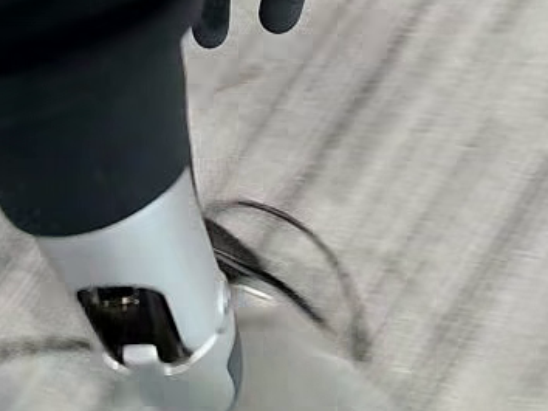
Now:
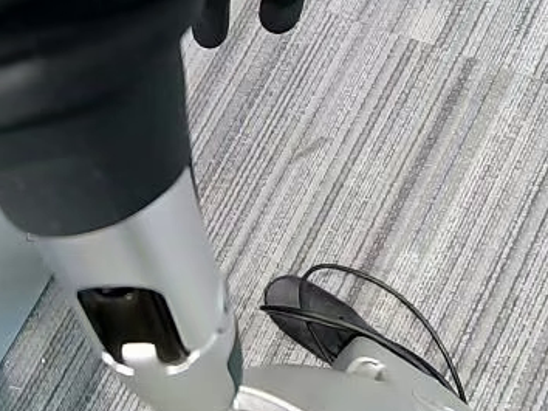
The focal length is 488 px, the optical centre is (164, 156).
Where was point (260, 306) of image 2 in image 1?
hidden
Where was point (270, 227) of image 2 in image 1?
hidden
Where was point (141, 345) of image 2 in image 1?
on the gripper
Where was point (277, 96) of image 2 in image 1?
hidden
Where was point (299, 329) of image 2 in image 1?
hidden
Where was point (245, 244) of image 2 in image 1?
hidden
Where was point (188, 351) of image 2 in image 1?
on the gripper
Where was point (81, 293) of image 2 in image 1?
on the gripper
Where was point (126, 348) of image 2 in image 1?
on the gripper
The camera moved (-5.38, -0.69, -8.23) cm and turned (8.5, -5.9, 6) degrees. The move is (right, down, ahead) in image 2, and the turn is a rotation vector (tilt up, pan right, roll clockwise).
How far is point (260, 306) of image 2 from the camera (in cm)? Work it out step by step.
Match in image 1: hidden, so can't triangulate
Depth by eye: about 60.0 cm
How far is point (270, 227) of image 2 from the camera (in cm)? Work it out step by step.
Match in image 1: hidden, so can't triangulate
Depth by eye: about 62.5 cm
